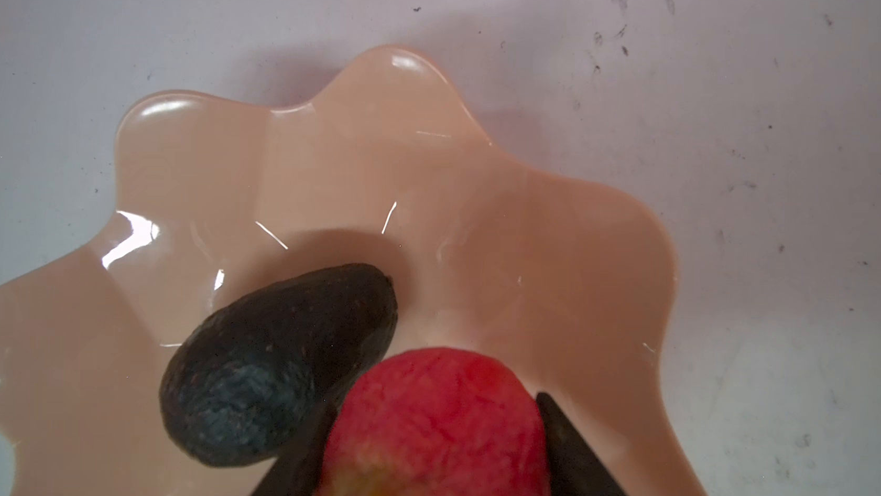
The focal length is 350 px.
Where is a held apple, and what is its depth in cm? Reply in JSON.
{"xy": [436, 444], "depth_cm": 6.7}
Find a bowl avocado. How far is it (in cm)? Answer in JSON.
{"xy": [272, 368], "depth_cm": 12.0}
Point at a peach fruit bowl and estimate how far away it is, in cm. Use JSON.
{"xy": [573, 226], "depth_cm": 11.8}
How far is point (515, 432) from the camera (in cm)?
7.2
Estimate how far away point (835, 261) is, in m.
0.156
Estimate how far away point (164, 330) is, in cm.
15.9
